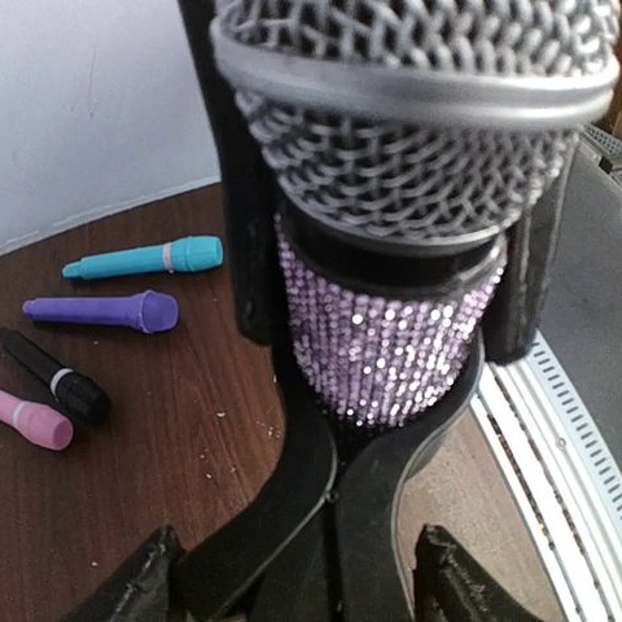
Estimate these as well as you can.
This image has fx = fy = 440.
Carrying the rhinestone-covered microphone seen at [412, 123] to the pink microphone seen at [39, 421] means a horizontal move to the left in the frame.
In image terms, the vertical direction the rhinestone-covered microphone seen at [412, 123] must move to reach the pink microphone seen at [39, 421] is down.
With the pink microphone seen at [39, 421] as reference, camera depth of the rhinestone-covered microphone seen at [412, 123]: closer.
